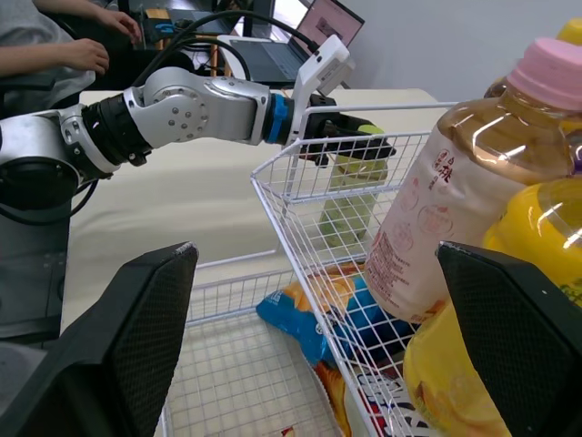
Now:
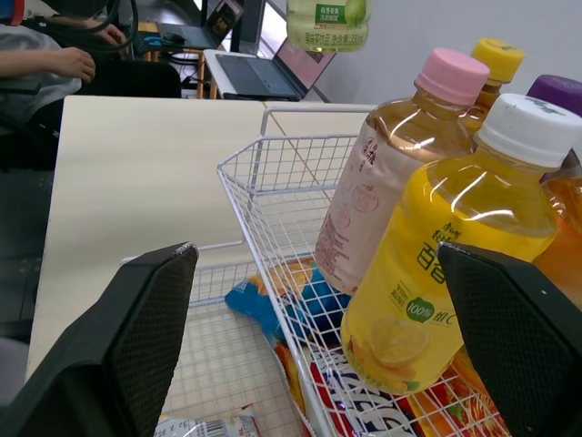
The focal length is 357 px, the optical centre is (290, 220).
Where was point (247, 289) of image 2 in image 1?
[282, 301]
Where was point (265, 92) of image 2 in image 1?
[283, 78]
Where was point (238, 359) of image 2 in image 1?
[274, 375]
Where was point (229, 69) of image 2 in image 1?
[244, 55]
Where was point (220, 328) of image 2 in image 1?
[253, 341]
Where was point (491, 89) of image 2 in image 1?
hidden
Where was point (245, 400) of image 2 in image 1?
[283, 421]
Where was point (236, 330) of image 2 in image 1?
[270, 343]
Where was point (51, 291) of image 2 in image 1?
[75, 305]
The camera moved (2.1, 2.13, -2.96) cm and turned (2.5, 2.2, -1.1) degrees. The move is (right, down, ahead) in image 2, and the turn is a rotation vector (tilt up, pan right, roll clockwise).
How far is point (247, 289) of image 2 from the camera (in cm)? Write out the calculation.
Same point in image 1: (282, 301)
Lens distortion: small
Corrected for the turn = (282, 301) rotated by (-2.5, -2.2, 1.1) degrees = (266, 317)
Parallax in y = 317 − 289 = 28 px
Pixels from centre = 317 − 220 = 97 px
Depth = (focal length × move down − pixels from centre × move ahead) / parallax = (357 × 2.13 − 97 × (-2.96)) / 28 = (760.41 − (-287.12)) / 28 = 1047.53 / 28 = 37.4 cm
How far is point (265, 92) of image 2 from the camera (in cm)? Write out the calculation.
Same point in image 1: (283, 78)
Lens distortion: small
Corrected for the turn = (283, 78) rotated by (-2.5, -2.2, 1.1) degrees = (272, 95)
Parallax in x = 272 − 265 = 7 px, too small to triangulate
Depth by eye ≈ 118.8 cm
